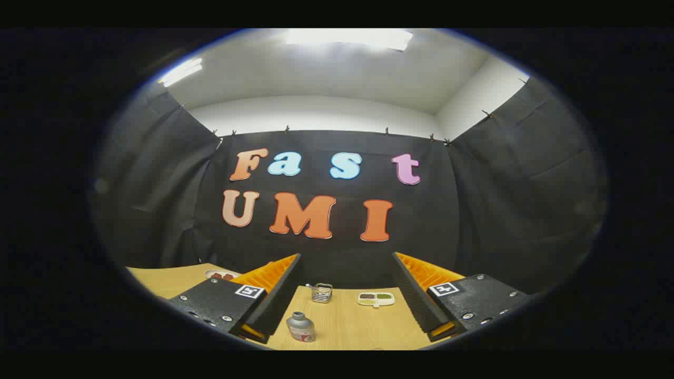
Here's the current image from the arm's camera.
> Next, the distance between the pale flat dish @ column 375, row 299 and the spot at column 302, row 212. Use inches.
That's roughly 27.0 inches.
> For the spot at column 290, row 95 and the spot at column 232, row 201, how much farther from the camera is the first in inches?
36.0 inches behind.
> What depth does the camera see the spot at column 208, row 242 at in inches?
I'd estimate 33.9 inches.
> How much farther from the viewer is the pale flat dish @ column 375, row 299 than the wooden table @ column 353, row 321 in inches?
The pale flat dish @ column 375, row 299 sits 7.6 inches further back.
> How far from the camera would you say the spot at column 306, row 213 is in inches?
Depth: 38.0 inches.
> quick check: the spot at column 302, row 212 or the spot at column 283, row 104 closer to cam?
It's the spot at column 302, row 212.
> Estimate the distance between the camera and the spot at column 449, row 185. Use inches.
It's roughly 40.0 inches from the lens.
